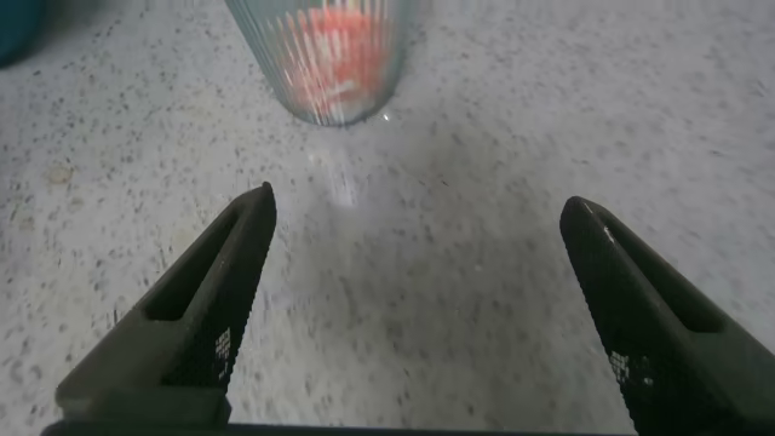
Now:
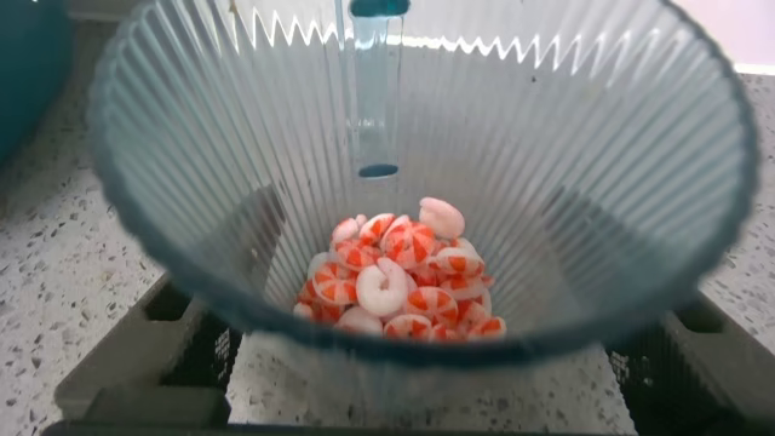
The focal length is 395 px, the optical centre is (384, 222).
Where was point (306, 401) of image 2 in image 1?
[290, 113]
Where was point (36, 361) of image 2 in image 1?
[126, 103]
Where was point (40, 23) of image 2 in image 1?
out of view
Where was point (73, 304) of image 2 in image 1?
[137, 73]
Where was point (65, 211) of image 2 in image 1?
[111, 17]
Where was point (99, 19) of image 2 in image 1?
out of view
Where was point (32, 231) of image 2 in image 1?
[93, 32]
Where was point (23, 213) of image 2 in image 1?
[83, 21]
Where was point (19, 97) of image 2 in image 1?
out of view
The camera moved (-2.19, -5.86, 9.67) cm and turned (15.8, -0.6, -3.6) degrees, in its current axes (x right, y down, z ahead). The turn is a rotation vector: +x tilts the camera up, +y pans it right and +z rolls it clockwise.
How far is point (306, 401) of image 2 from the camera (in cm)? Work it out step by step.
Same point in image 1: (290, 113)
Lens distortion: small
Corrected for the turn = (290, 113) rotated by (-15.8, 0.6, 3.6) degrees = (301, 219)
Parallax in y = 219 - 401 = -182 px
Pixels from centre = 219 - 222 = -3 px
Depth = (focal length · move down - pixels from centre · move ahead) / parallax = (395 · (-5.86) - (-3) · 9.67) / (-182) = (-2314.7 - (-29.01)) / (-182) = -2285.69 / (-182) = 12.6 cm
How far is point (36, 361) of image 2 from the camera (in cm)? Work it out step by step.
Same point in image 1: (126, 103)
Lens distortion: small
Corrected for the turn = (126, 103) rotated by (-15.8, 0.6, 3.6) degrees = (148, 201)
Parallax in y = 201 - 361 = -160 px
Pixels from centre = 201 - 222 = -21 px
Depth = (focal length · move down - pixels from centre · move ahead) / parallax = (395 · (-5.86) - (-21) · 9.67) / (-160) = (-2314.7 - (-203.07)) / (-160) = -2111.63 / (-160) = 13.2 cm
